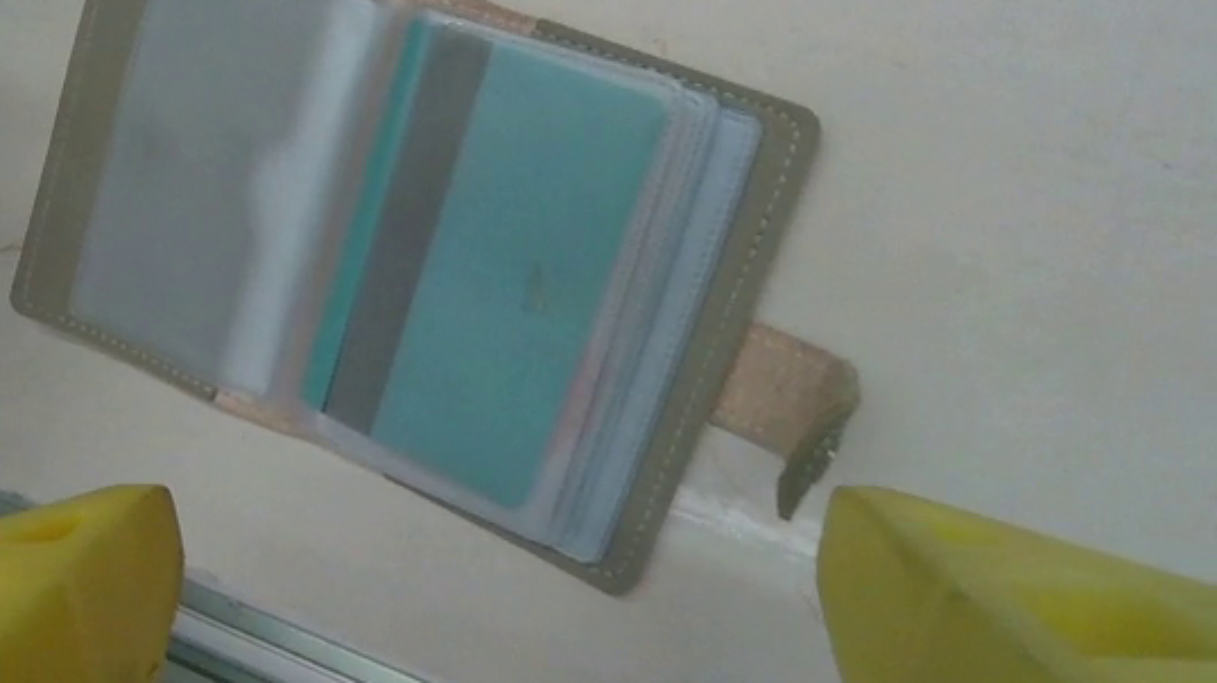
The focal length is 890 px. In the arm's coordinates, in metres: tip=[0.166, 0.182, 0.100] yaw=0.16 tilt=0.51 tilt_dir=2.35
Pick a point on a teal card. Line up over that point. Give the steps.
Teal card: pixel (528, 283)
Where the gripper would land: (629, 369)
Gap right in the image ~ -0.020 m
Gap up in the image ~ 0.015 m
Image right, in the arm's axes = (cos(yaw), sin(yaw)) = (cos(0.16), sin(0.16)) = (0.987, 0.159)
Image up, in the arm's axes = (-sin(yaw), cos(yaw)) = (-0.159, 0.987)
Move = gap right * image right + gap up * image up = -0.020 * (0.987, 0.159) + 0.015 * (-0.159, 0.987) = (-0.022, 0.012) m
Goal = tip + move = (0.166, 0.182) + (-0.022, 0.012) = (0.144, 0.194) m
Distance to move = sqrt((-0.022)**2 + 0.012**2) = 0.025 m
Lined up before moving (within 0.02 m)? 0.025 >= 0.02, so no
